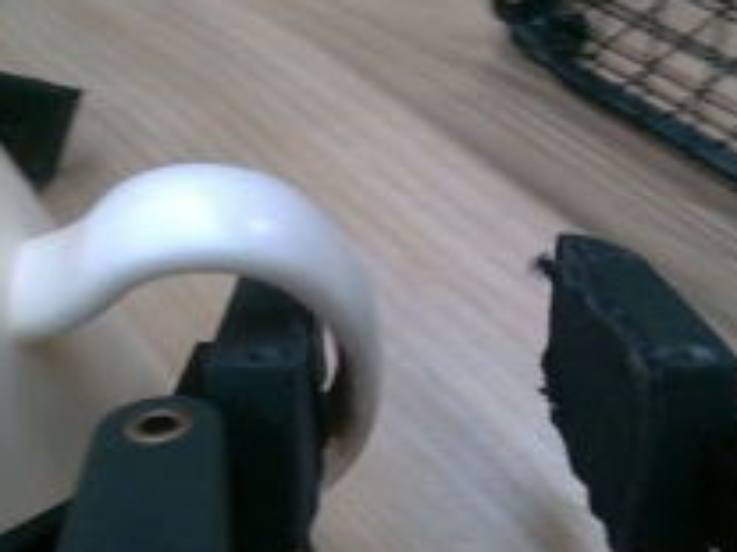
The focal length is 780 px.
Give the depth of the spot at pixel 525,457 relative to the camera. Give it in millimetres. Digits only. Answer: 131
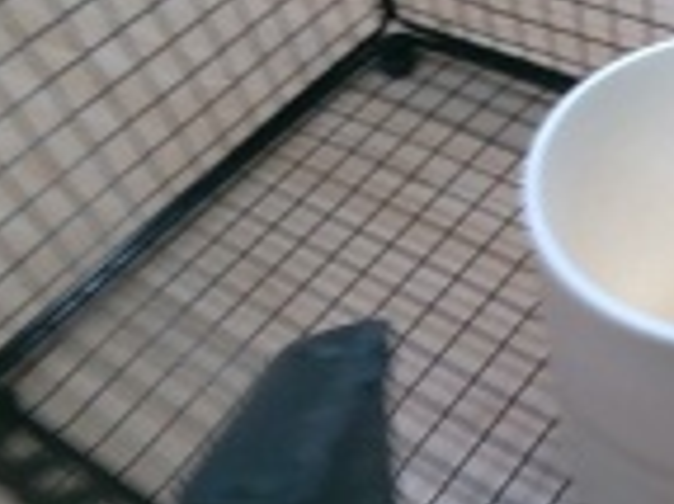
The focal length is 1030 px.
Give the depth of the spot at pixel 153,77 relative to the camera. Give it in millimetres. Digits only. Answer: 415
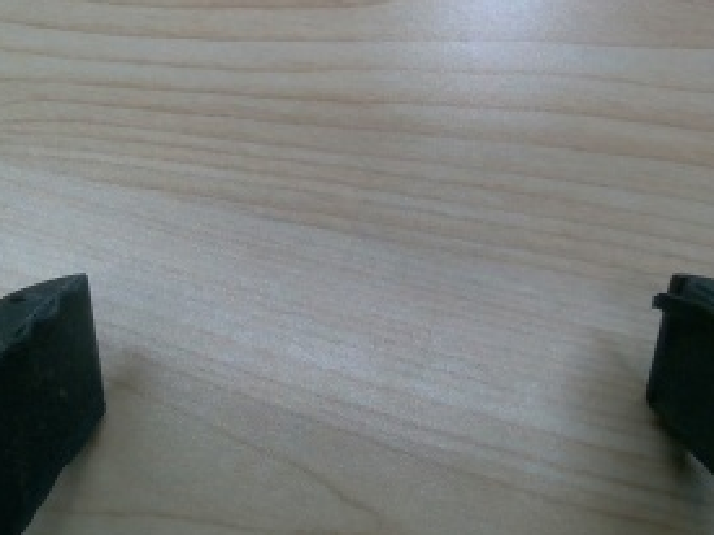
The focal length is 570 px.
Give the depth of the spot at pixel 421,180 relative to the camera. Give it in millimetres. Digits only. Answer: 117
